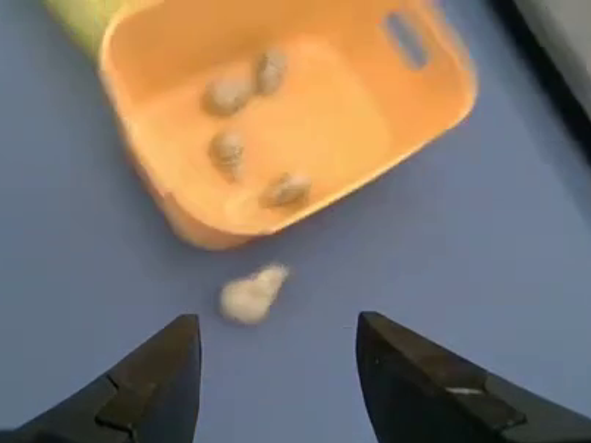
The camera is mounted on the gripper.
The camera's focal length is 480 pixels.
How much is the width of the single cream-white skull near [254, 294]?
The real width of the single cream-white skull near [254, 294] is roughly 2.0 cm.
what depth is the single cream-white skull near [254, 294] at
From where the picture was taken, the single cream-white skull near [254, 294] is about 21.0 cm away.
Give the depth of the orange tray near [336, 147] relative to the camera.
Along the camera's viewing axis, the orange tray near [336, 147] is 25.9 cm out.
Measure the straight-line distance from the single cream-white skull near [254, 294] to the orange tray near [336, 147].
Taking depth into account, the single cream-white skull near [254, 294] and the orange tray near [336, 147] are 10.2 cm apart.
